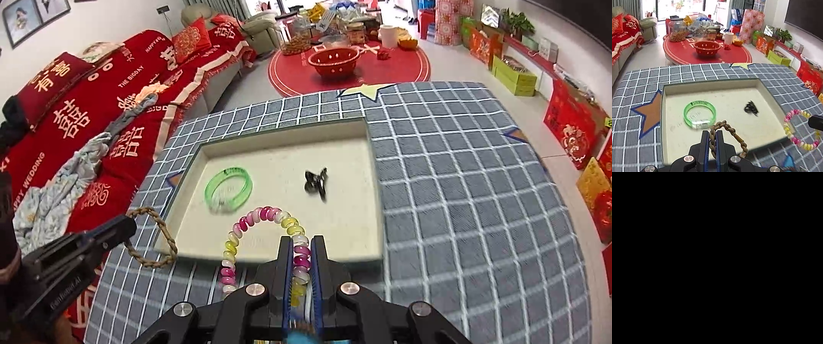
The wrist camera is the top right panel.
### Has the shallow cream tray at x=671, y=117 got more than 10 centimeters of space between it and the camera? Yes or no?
Yes.

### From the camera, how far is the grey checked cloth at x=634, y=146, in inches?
7.9 inches.

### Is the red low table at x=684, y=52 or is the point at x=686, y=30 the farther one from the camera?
The point at x=686, y=30.

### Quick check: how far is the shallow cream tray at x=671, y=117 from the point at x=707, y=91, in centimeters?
13.1 centimeters.

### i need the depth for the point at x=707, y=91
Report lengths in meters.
0.359 meters.

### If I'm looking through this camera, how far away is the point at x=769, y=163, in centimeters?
20.9 centimeters.

